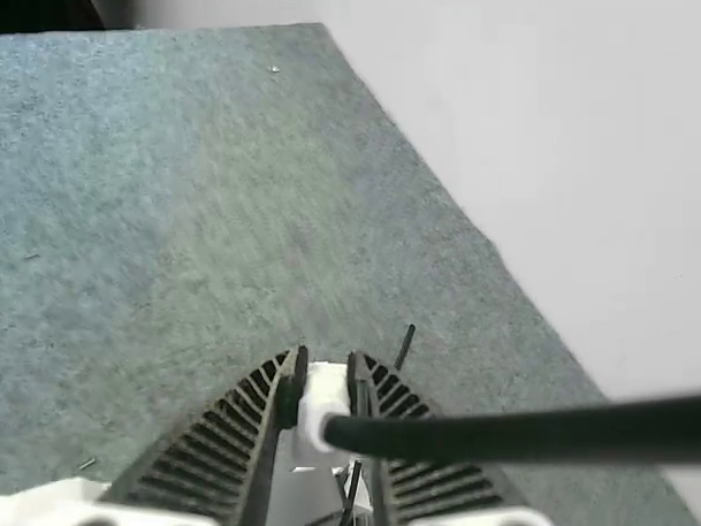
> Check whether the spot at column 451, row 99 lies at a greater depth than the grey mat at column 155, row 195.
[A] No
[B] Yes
B
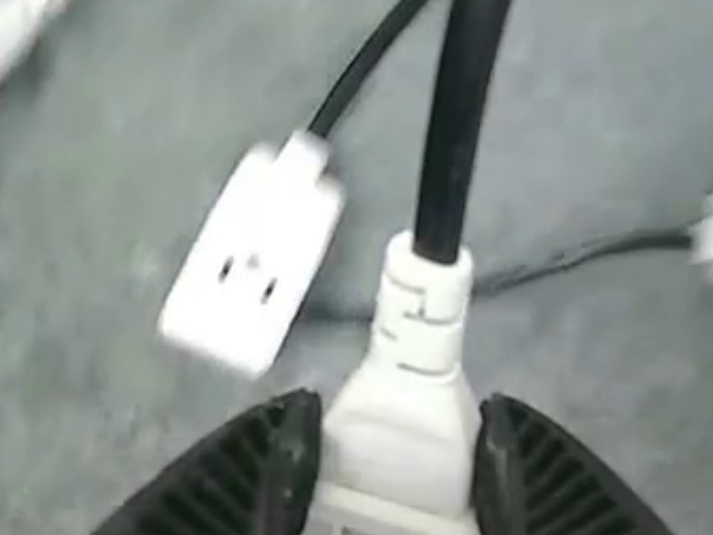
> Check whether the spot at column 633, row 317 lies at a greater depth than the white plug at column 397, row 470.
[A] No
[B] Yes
B
